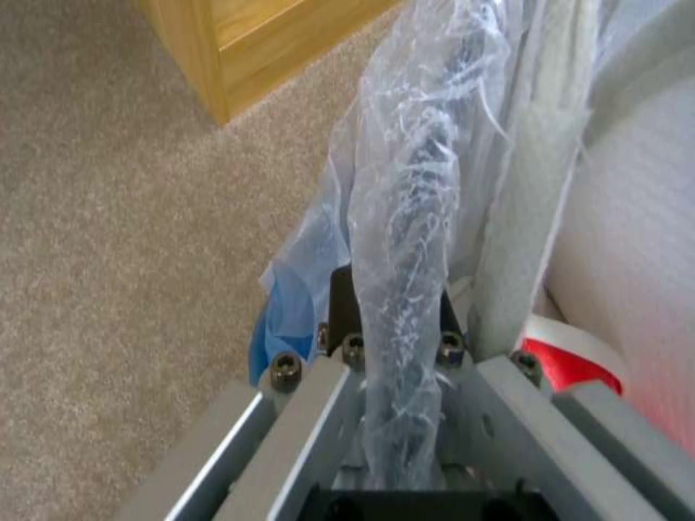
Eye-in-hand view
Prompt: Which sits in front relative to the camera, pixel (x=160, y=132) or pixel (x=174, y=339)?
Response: Pixel (x=174, y=339)

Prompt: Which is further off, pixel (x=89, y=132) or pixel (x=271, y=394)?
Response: Pixel (x=89, y=132)

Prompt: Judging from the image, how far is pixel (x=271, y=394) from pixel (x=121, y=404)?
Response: 33.8 cm

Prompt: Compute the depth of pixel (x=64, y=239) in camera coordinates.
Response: 39.3 cm

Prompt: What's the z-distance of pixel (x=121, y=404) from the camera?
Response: 35.1 cm

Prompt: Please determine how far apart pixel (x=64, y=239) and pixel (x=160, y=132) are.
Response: 14.5 cm

